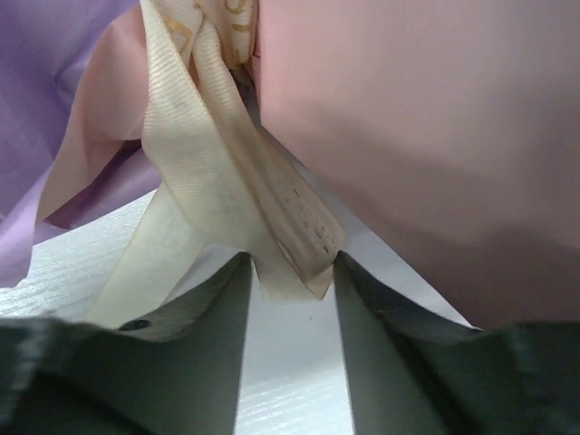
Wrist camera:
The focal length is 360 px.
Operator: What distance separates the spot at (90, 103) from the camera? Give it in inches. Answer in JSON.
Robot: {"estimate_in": 3.6}
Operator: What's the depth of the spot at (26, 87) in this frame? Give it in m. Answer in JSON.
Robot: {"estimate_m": 0.114}
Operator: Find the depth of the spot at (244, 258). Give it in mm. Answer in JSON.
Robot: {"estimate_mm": 135}
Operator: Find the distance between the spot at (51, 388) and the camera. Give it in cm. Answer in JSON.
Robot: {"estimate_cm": 3.3}
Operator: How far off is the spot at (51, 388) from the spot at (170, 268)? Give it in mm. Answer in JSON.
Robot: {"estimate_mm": 127}
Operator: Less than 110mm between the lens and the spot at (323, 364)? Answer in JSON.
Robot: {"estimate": false}
